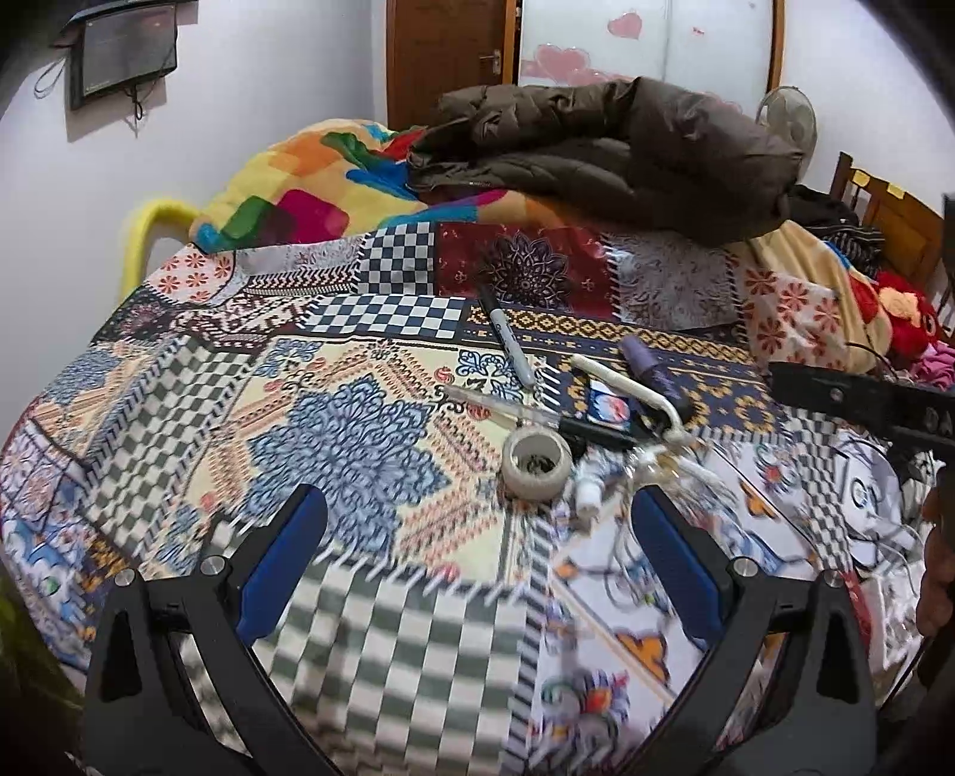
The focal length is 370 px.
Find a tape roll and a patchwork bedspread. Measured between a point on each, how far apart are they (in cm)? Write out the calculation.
Tape roll: pixel (535, 467), depth ≈ 20.1 cm
Patchwork bedspread: pixel (452, 628), depth ≈ 14.7 cm
Offset across the image ≈ 8.3 cm
Depth offset = 20.1 − 14.7 = 5.4 cm
Straight-line distance = √(offset across the image² + depth offset²) = √(8.3² + 5.4²) = 9.9 cm
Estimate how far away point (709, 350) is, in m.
0.293
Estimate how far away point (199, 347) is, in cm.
28.8
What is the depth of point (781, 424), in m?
0.231
